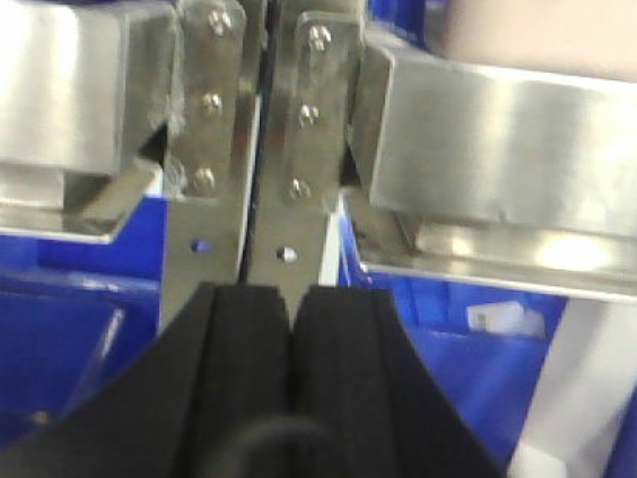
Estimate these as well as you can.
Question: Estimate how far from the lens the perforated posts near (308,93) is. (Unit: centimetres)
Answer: 45.4 cm

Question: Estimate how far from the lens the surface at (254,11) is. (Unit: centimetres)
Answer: 42.1 cm

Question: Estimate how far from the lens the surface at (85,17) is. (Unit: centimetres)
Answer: 29.0 cm

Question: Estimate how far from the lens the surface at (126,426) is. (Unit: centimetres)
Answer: 7.8 cm

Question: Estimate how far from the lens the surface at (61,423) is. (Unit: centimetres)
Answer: 7.8 cm

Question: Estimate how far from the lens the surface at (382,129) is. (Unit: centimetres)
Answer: 34.3 cm

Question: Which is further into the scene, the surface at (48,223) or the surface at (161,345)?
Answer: the surface at (48,223)

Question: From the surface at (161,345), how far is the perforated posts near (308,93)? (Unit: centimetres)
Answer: 37.1 cm

